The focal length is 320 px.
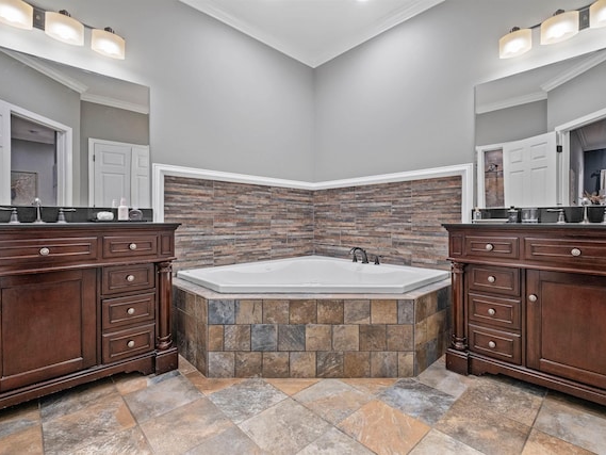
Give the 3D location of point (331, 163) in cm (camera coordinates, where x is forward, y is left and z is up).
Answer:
(355, -32, 70)

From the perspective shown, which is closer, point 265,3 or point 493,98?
point 493,98

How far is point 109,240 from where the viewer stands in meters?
1.87

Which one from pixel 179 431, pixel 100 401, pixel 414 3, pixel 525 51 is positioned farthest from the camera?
pixel 414 3

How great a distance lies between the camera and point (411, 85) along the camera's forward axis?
9.33 ft

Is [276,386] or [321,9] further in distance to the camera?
[321,9]

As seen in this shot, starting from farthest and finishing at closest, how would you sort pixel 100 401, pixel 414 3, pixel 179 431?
1. pixel 414 3
2. pixel 100 401
3. pixel 179 431

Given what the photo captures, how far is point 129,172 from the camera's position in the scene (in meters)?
2.46

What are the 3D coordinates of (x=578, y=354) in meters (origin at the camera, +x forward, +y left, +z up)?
(1.56, -1.39, -0.64)

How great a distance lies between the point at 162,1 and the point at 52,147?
144 cm

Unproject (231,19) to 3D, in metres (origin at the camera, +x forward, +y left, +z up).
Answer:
(2.96, 0.64, 1.88)

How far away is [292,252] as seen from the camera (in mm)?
3499

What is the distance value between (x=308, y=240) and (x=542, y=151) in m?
2.28

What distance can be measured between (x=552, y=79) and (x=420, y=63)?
104 cm

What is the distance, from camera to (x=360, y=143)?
10.7ft

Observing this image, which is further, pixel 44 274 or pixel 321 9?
pixel 321 9

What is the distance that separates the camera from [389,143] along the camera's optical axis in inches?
119

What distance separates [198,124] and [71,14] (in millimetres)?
1032

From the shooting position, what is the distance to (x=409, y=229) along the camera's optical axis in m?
2.82

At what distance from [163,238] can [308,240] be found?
184 cm

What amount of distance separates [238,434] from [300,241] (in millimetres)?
2272

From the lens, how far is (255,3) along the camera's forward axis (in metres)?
2.78

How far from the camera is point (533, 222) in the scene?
6.96 ft
